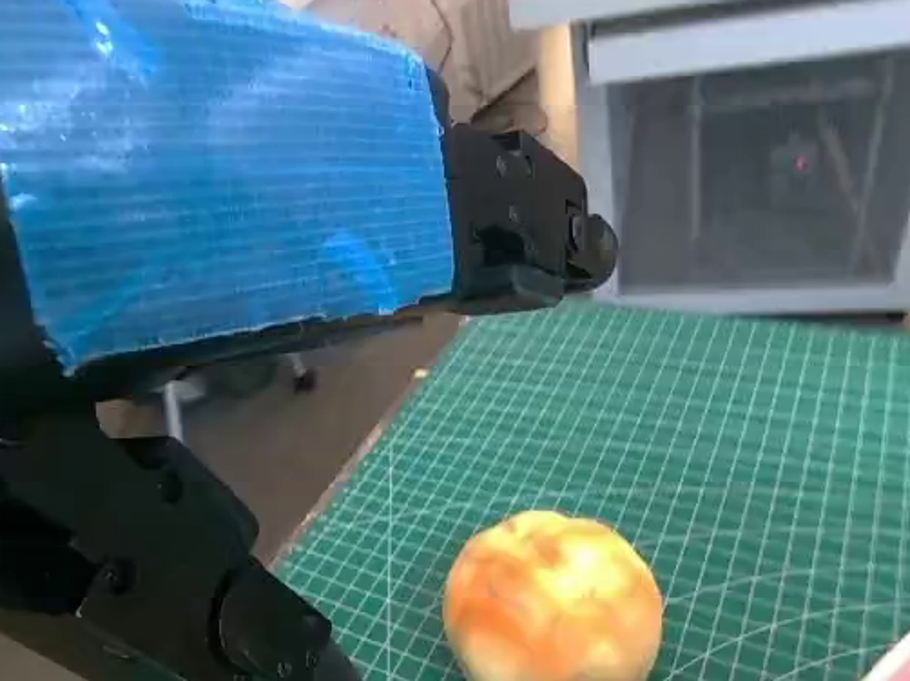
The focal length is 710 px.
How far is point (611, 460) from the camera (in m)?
0.33
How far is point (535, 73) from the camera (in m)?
2.62
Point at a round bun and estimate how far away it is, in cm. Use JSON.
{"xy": [557, 618], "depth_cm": 22.7}
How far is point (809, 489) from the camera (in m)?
0.30
